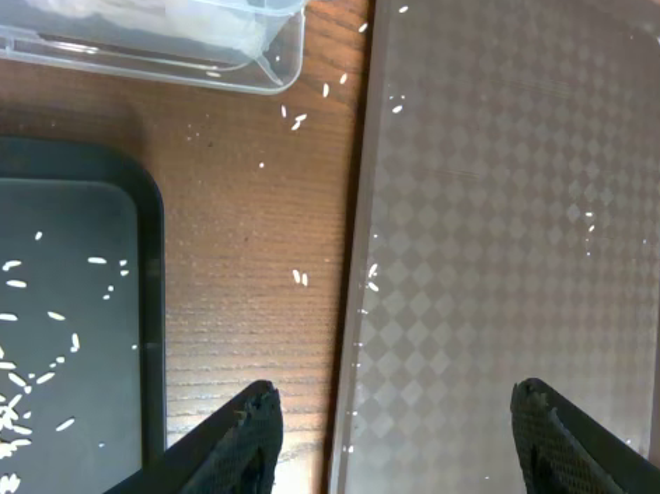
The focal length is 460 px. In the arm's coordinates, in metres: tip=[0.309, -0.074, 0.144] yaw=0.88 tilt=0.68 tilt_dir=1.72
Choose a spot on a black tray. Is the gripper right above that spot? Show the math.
Black tray: at (63, 191)
Where the gripper would land: (245, 316)
Error right in the picture ≈ -0.078 m
Error up in the picture ≈ 0.058 m
Picture right, in the arm's axes = (cos(yaw), sin(yaw)) = (cos(0.88), sin(0.88)) = (0.637, 0.771)
Picture up, in the arm's axes = (-sin(yaw), cos(yaw)) = (-0.771, 0.637)
Move = error right * picture right + error up * picture up = -0.078 * (0.637, 0.771) + 0.058 * (-0.771, 0.637) = (-0.094, -0.023) m
Target = tip + move = (0.309, -0.074) + (-0.094, -0.023) = (0.215, -0.097) m
Distance to move = sqrt((-0.094)^2 + (-0.023)^2) = 0.097 m
Lined up (within 0.02 m)? 0.097 >= 0.02, so no
